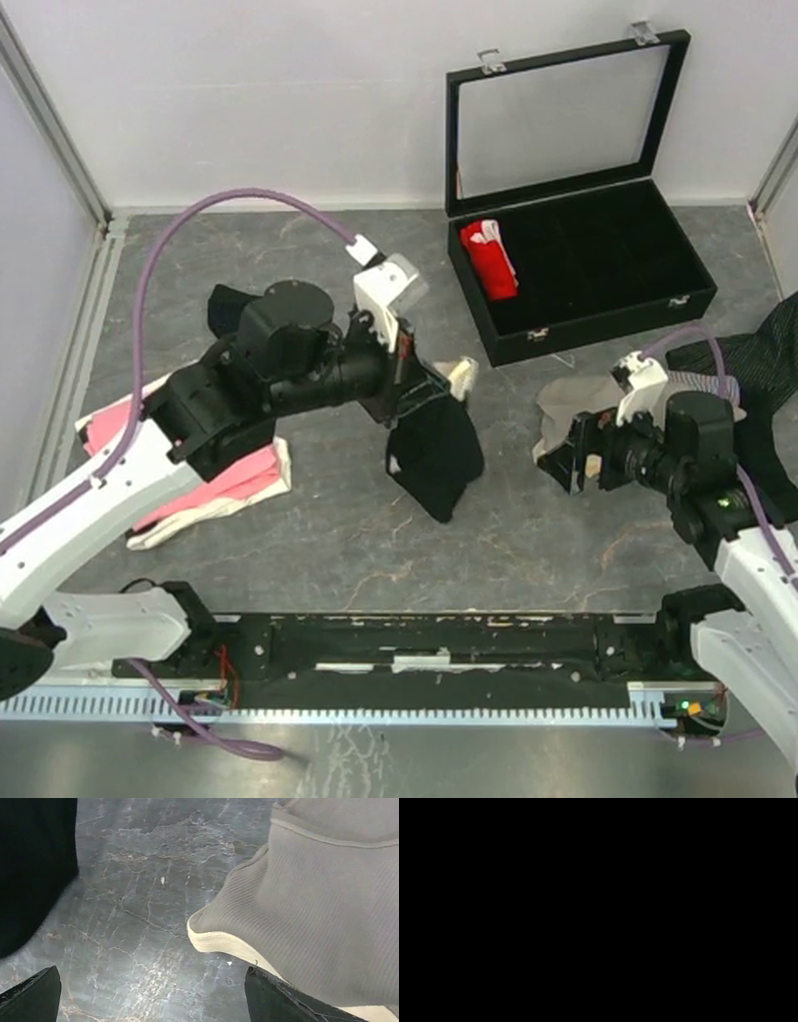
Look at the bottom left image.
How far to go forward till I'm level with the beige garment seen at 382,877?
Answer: 0.040 m
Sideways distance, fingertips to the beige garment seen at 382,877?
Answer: 0.105 m right
